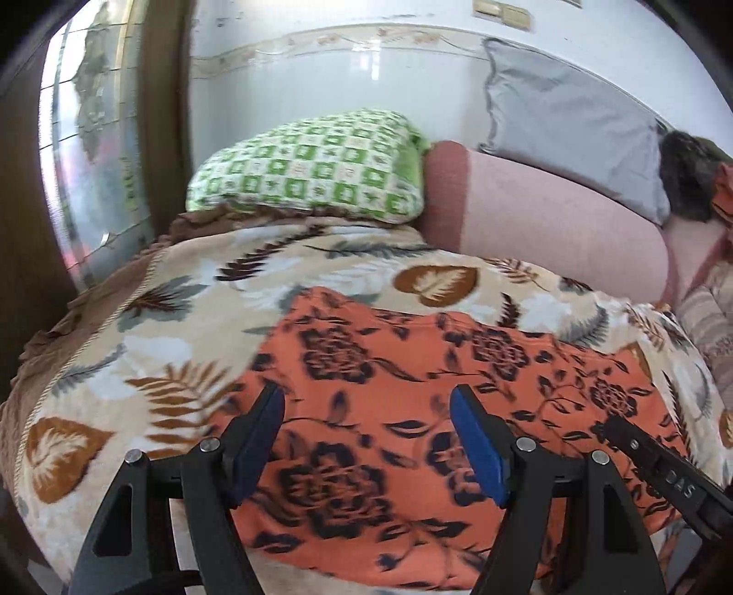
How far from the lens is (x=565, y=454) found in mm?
169

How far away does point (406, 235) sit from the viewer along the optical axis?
1.696 feet

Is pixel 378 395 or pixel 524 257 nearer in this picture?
pixel 378 395

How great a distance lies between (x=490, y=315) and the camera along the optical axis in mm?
358

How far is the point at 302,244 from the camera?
17.17 inches

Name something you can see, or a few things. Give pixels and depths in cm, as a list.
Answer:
- orange cloth (412, 366): 25.0 cm
- orange garment (412, 412): 20.4 cm

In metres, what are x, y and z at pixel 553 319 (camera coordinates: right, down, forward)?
(0.285, 0.007, 0.359)

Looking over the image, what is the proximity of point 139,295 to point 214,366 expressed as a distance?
8.94 inches

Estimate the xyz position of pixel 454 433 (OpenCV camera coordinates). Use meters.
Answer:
(0.067, 0.089, 0.190)

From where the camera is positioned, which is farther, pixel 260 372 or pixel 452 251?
pixel 452 251

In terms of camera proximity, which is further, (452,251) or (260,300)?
(452,251)

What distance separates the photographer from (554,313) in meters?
0.369

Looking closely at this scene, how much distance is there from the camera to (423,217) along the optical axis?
552mm

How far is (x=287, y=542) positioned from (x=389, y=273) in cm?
36.5

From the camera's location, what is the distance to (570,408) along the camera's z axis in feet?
0.704

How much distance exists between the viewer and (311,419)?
19.1cm

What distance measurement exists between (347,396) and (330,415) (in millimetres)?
22

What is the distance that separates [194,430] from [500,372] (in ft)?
0.932
